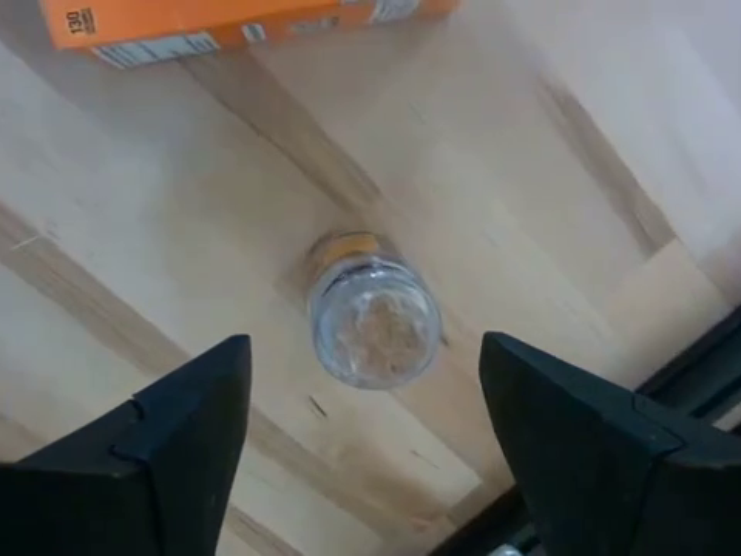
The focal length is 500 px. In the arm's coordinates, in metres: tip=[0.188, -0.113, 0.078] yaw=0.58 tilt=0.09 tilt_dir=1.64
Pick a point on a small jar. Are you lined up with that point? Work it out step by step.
Small jar: pixel (372, 306)
Where the gripper would land: (362, 306)
Error right in the image ≈ 0.004 m
Error up in the image ≈ 0.000 m
Image right, in the arm's axes = (cos(yaw), sin(yaw)) = (cos(0.58), sin(0.58)) = (0.836, 0.548)
Image up, in the arm's axes = (-sin(yaw), cos(yaw)) = (-0.548, 0.836)
Move = error right × image right + error up × image up = 0.004 × (0.836, 0.548) + 0.000 × (-0.548, 0.836) = (0.003, 0.002) m
New position = tip + move = (0.188, -0.113) + (0.003, 0.002) = (0.191, -0.111) m
Distance to move = √(0.003² + 0.002²) = 0.004 m
Lined up (within 0.02 m)? 0.004 < 0.02, so yes
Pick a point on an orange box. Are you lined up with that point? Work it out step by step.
Orange box: pixel (136, 31)
Where the gripper would land: (362, 306)
Error right in the image ≈ -0.059 m
Error up in the image ≈ 0.073 m
Image right, in the arm's axes = (cos(yaw), sin(yaw)) = (cos(0.58), sin(0.58)) = (0.836, 0.548)
Image up, in the arm's axes = (-sin(yaw), cos(yaw)) = (-0.548, 0.836)
Move = error right × image right + error up × image up = -0.059 × (0.836, 0.548) + 0.073 × (-0.548, 0.836) = (-0.089, 0.029) m
New position = tip + move = (0.188, -0.113) + (-0.089, 0.029) = (0.099, -0.084) m
Distance to move = √((-0.089)² + 0.029²) = 0.094 m
Lined up (within 0.02 m)? 0.094 ≥ 0.02, so no
